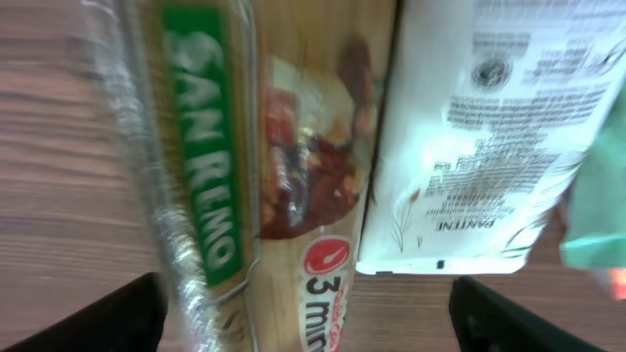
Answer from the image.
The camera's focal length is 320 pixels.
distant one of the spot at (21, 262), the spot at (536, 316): the spot at (21, 262)
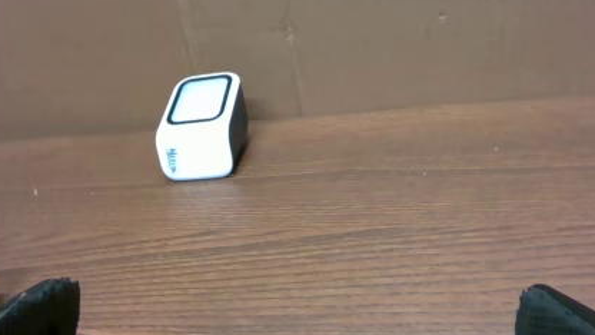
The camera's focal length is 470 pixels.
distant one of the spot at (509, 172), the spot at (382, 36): the spot at (382, 36)
